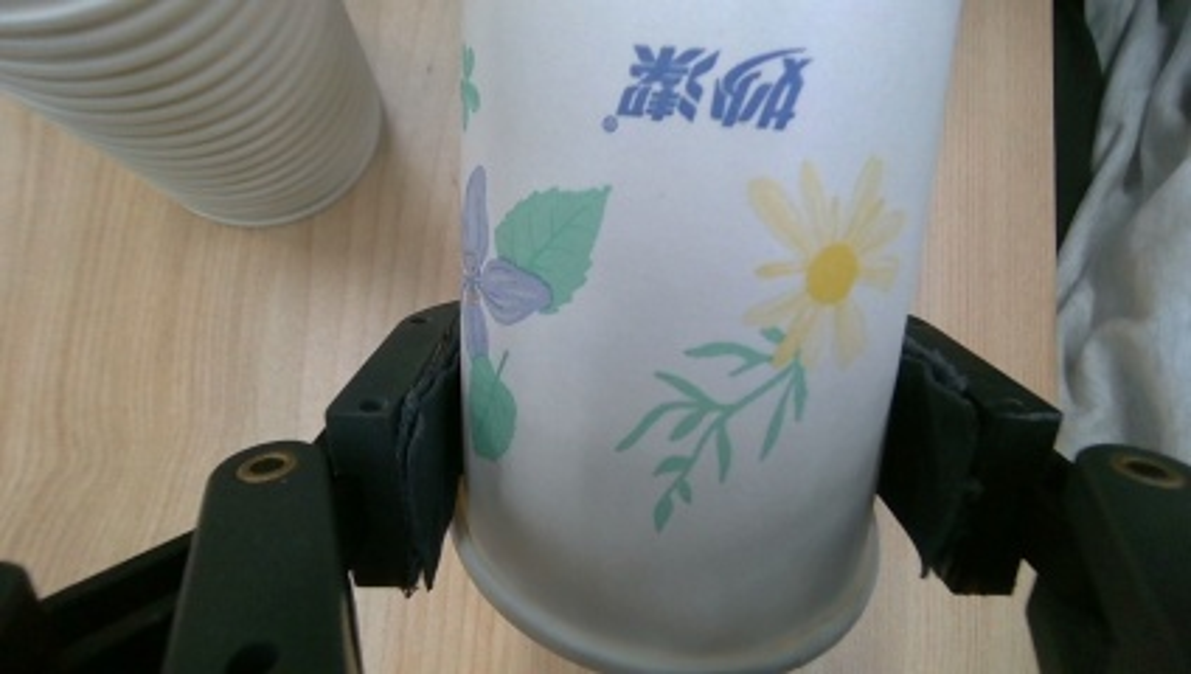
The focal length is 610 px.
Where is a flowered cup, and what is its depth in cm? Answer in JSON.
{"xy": [675, 352], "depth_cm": 6.3}
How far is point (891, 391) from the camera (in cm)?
7.9
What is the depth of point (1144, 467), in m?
0.066
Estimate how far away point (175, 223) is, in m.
0.180
